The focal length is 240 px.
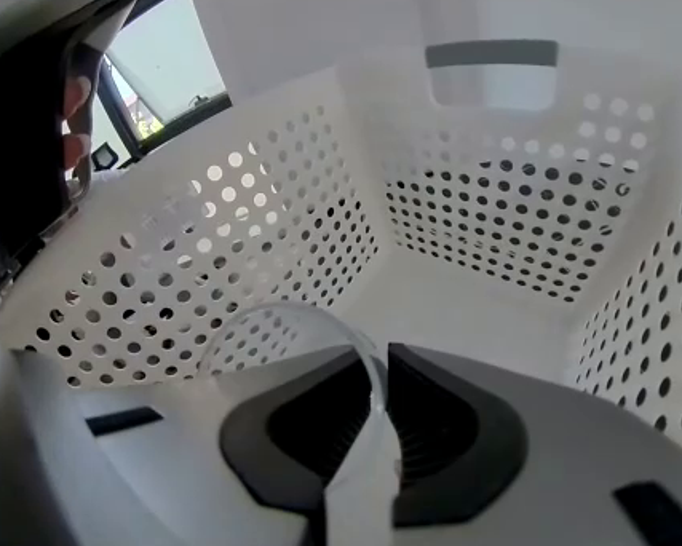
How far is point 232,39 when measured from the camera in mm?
784

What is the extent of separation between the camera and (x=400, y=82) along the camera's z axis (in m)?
0.133

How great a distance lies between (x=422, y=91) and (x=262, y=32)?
1240 mm

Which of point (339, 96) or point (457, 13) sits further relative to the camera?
point (457, 13)

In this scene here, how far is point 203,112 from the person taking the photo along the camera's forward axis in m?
1.237

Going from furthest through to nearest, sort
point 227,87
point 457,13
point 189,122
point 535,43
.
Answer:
1. point 189,122
2. point 227,87
3. point 457,13
4. point 535,43

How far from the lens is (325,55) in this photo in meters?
0.883

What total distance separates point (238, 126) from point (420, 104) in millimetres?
130

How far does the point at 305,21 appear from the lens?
0.754 m

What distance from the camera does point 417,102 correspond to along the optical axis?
13.6cm

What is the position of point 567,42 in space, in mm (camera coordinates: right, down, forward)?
(479, -489, 227)

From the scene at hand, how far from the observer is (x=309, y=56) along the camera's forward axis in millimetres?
885

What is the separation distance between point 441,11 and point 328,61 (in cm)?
57.9

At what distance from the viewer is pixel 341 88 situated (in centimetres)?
16.8

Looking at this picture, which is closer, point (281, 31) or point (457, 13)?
point (457, 13)

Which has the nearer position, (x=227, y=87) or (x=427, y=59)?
(x=427, y=59)

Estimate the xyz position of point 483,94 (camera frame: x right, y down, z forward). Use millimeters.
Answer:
(509, -648, 634)

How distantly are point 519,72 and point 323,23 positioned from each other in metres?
0.918

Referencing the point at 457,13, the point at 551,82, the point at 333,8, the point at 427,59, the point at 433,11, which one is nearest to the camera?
the point at 427,59

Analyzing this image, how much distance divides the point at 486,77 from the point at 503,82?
0.106 meters

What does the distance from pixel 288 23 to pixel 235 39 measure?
0.261 metres

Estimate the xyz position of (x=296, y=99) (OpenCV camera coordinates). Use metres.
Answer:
(-0.040, -0.131, 0.158)

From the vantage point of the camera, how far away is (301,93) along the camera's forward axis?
15.8cm
